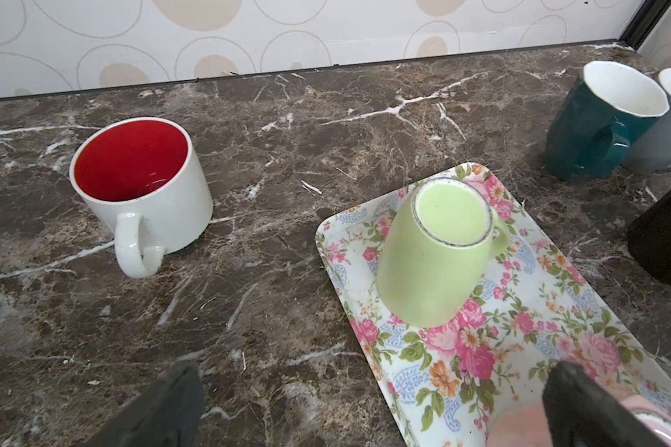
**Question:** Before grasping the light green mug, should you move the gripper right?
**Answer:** Yes

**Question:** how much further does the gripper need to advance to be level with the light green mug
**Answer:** Roughly 13 cm.

